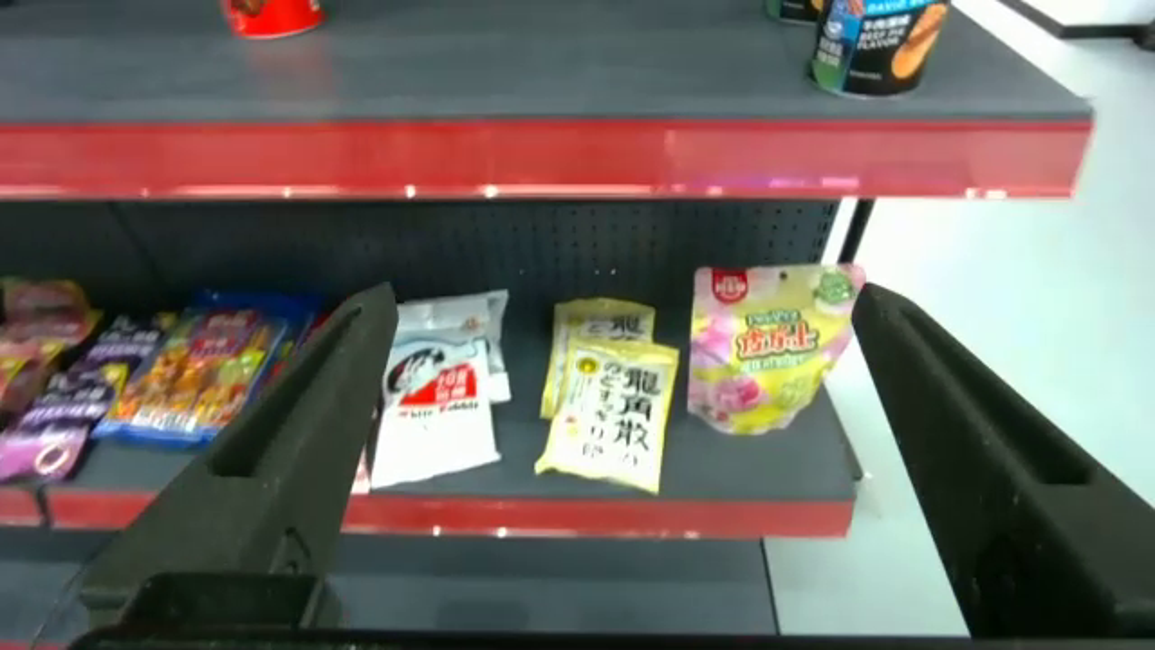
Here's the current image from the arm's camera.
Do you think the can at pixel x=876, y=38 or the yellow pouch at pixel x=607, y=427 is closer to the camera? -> The can.
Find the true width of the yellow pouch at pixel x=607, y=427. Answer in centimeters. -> 12.1cm.
